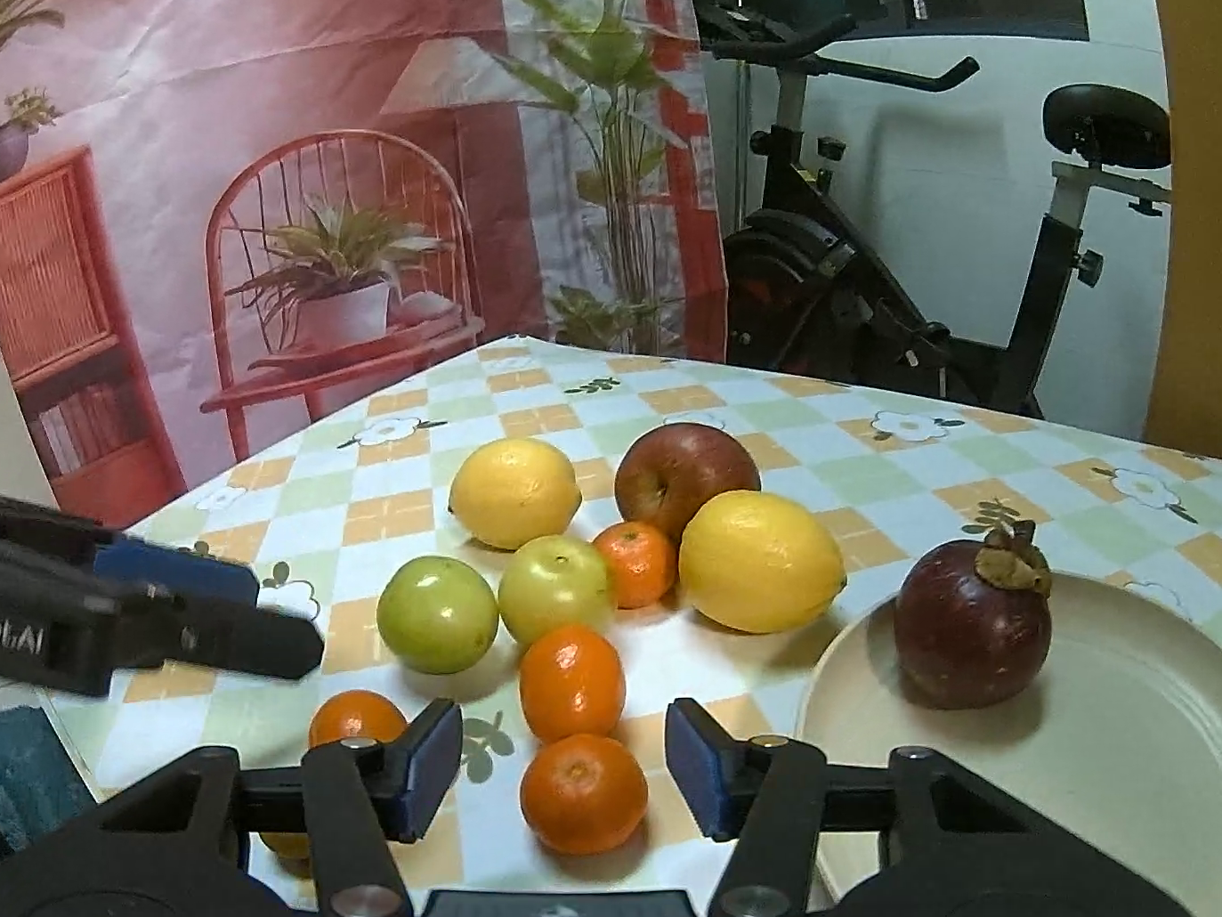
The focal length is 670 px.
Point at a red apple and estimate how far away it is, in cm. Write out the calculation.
Position in the image: (679, 466)
Edge pixels: (620, 514), (735, 440)
Size in pixels = sqrt((735 - 620)**2 + (514 - 440)**2) = 137 px
Physical size ~ 6.2 cm
Depth = focal length * physical size / size in pixels = 670 * 6.2 / 137 = 30.3 cm
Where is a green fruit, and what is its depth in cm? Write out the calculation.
Position in the image: (437, 615)
Edge pixels: (396, 573), (481, 658)
Size in pixels = sqrt((481 - 396)**2 + (658 - 573)**2) = 120 px
Physical size ~ 4.6 cm
Depth = focal length * physical size / size in pixels = 670 * 4.6 / 120 = 25.7 cm
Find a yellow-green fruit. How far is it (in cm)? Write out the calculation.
Position in the image: (758, 563)
Edge pixels: (696, 515), (820, 614)
Size in pixels = sqrt((820 - 696)**2 + (614 - 515)**2) = 159 px
Physical size ~ 6.1 cm
Depth = focal length * physical size / size in pixels = 670 * 6.1 / 159 = 25.7 cm
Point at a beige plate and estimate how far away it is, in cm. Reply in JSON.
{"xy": [1104, 760], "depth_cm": 16.1}
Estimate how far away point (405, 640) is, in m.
0.24
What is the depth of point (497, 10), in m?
0.78
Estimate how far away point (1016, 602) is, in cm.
17.2
